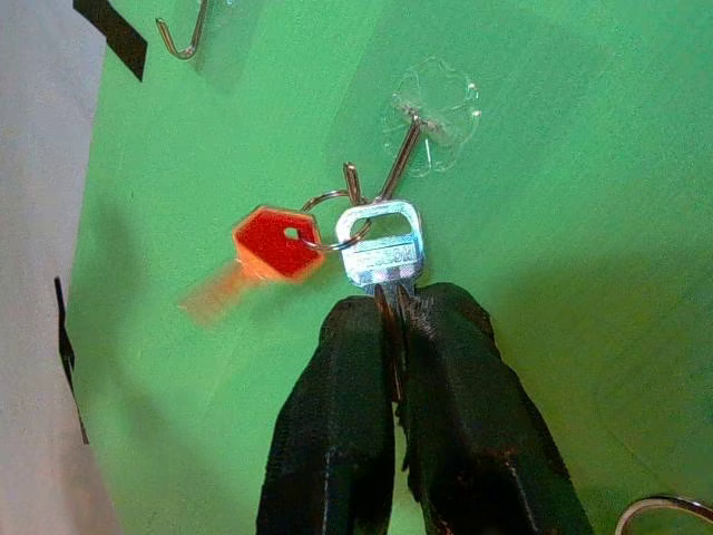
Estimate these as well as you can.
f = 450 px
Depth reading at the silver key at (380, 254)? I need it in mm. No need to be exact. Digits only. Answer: 108
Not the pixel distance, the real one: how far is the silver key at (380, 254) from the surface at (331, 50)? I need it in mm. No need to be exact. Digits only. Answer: 58
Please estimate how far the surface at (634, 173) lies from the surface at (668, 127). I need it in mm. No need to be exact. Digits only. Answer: 8
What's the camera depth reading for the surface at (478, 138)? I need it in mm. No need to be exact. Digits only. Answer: 96
